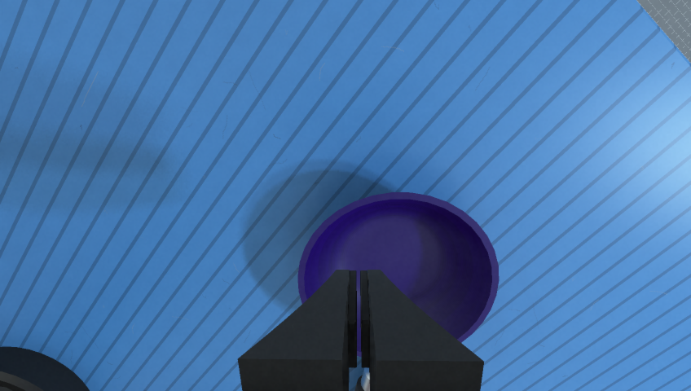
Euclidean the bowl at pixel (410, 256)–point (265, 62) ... 11.8 cm.
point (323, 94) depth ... 14.8 cm.
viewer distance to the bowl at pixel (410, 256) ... 16.9 cm.
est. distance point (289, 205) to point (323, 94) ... 5.8 cm.
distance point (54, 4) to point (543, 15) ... 21.0 cm.
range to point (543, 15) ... 13.3 cm.
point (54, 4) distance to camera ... 14.1 cm.
